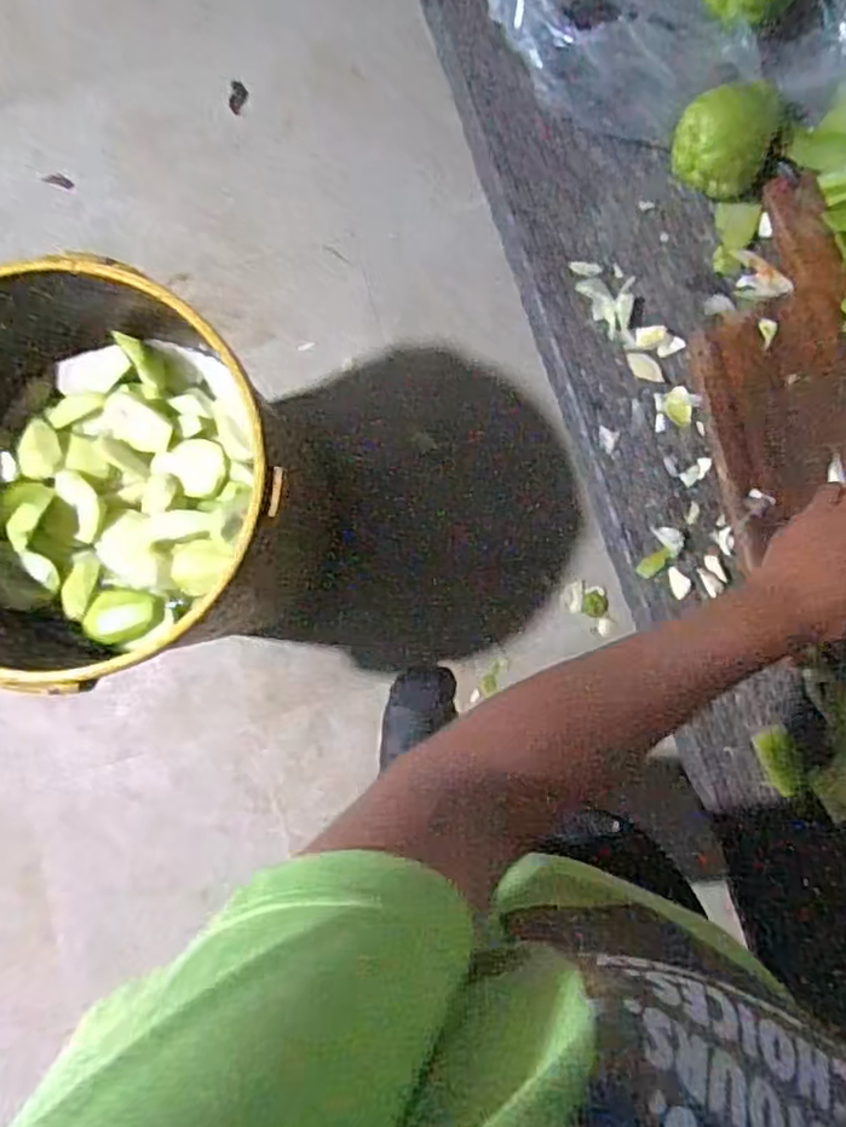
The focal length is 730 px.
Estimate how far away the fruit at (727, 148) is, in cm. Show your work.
Endpoints: (728, 83), (728, 201)
Physical size ≈ 9.3 cm
Size in the image = 201 − 83 = 118 px
Distance from the camera = focal length × physical size / size in the image = 730 × 9.3 / 118 = 57.5 cm
